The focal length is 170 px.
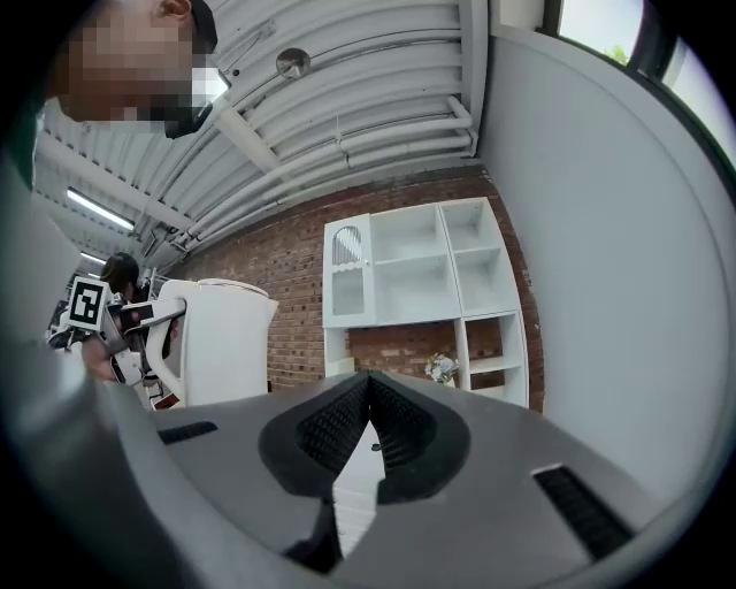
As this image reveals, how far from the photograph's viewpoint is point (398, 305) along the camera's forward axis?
1097mm

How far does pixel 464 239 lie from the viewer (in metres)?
1.08

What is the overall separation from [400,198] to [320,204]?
82.3 centimetres

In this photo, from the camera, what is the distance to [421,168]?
1403 millimetres

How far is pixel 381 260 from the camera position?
111.4cm

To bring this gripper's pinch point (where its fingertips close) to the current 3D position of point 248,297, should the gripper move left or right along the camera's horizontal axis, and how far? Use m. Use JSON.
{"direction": "left", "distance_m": 0.173}

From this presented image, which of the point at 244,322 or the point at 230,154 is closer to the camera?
the point at 244,322

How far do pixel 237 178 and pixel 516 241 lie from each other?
2947 millimetres

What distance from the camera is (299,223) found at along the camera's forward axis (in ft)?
5.46

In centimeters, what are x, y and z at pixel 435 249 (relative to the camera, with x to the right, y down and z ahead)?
(44.9, -25.5, 111.2)

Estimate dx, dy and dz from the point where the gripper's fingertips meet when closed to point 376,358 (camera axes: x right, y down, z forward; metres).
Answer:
(0.061, 0.433, 1.019)

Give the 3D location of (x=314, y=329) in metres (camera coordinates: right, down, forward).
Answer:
(-0.429, 0.339, 1.318)

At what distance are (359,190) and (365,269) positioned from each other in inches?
41.18

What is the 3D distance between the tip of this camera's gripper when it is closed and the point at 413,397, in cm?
4.4

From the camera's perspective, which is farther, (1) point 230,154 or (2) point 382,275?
(1) point 230,154

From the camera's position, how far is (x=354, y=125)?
4.117 ft

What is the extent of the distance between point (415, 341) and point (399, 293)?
328 mm

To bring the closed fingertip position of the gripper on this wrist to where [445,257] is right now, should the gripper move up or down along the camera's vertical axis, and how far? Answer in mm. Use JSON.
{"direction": "up", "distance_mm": 213}

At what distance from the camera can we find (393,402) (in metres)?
0.08

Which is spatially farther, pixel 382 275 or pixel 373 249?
pixel 382 275

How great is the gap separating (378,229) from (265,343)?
1.05 meters

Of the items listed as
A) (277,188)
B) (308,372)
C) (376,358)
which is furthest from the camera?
(277,188)

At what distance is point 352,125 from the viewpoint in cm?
125.3

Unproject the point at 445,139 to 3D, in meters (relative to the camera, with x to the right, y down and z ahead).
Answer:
(0.593, -1.134, 1.032)

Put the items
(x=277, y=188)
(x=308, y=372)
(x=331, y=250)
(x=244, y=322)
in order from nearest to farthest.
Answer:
(x=244, y=322), (x=331, y=250), (x=308, y=372), (x=277, y=188)

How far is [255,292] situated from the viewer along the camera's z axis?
0.801ft

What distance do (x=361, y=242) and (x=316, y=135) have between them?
1.35 metres
